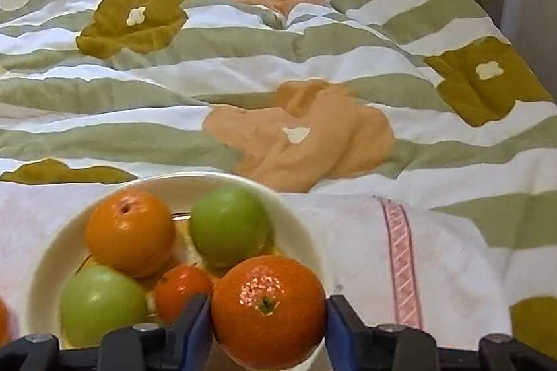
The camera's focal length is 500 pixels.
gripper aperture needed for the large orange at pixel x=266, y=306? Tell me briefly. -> 3.1 centimeters wide.
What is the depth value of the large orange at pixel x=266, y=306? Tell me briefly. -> Close to 12.7 centimeters.
